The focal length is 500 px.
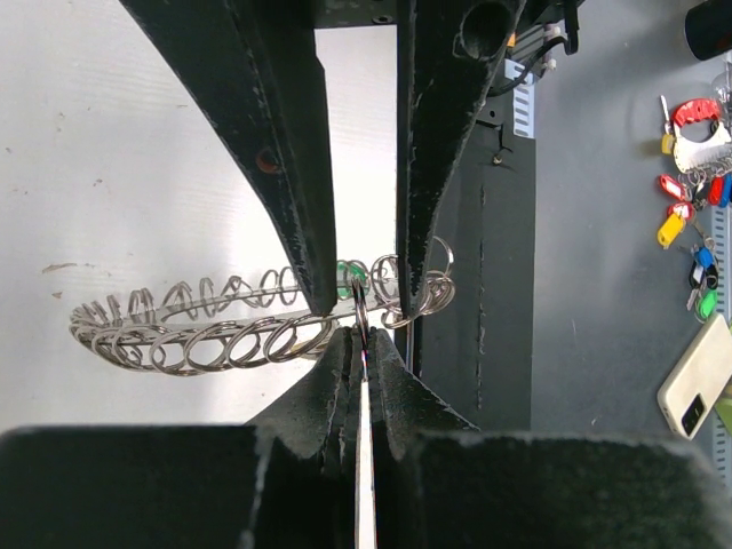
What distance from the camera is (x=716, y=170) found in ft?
2.08

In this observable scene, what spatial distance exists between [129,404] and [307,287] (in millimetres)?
230

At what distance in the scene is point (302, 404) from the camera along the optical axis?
88 millimetres

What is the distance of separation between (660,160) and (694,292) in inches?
6.69

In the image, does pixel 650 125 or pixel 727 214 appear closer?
pixel 650 125

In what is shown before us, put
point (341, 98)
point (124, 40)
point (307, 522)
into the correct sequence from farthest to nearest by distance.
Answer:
point (341, 98) → point (124, 40) → point (307, 522)

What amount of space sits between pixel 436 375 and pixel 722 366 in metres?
0.45

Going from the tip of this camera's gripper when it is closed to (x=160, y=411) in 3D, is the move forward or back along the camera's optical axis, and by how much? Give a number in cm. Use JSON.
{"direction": "forward", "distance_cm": 16.5}

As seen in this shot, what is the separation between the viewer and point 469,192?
44.4 centimetres

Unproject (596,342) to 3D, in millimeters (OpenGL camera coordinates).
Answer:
(243, -72, -519)

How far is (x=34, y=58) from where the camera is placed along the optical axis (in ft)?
0.95

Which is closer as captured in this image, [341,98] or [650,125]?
[341,98]

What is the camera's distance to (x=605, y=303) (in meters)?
0.53

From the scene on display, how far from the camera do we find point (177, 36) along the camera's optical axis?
8.2cm

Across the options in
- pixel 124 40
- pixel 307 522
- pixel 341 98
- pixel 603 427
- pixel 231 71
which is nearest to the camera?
pixel 307 522

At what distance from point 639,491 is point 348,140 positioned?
0.38 metres

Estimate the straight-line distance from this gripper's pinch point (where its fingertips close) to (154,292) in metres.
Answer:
0.21

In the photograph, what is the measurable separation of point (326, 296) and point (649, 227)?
55.5cm

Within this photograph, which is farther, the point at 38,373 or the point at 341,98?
the point at 341,98

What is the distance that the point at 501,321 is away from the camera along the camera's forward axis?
1.491ft

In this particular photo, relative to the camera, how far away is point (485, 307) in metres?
0.45

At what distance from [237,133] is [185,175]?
0.25 metres

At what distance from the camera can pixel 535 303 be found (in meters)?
0.48

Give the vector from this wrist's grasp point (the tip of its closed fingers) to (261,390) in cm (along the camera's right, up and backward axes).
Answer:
(-7.3, -6.1, -19.6)

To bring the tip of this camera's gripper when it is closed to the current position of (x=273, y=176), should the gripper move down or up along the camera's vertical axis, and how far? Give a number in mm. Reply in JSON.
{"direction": "up", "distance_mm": 40}

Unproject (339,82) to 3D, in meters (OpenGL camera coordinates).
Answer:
(-0.021, 0.147, -0.383)

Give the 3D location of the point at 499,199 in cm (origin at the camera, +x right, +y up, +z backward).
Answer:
(12.3, 6.9, -45.9)
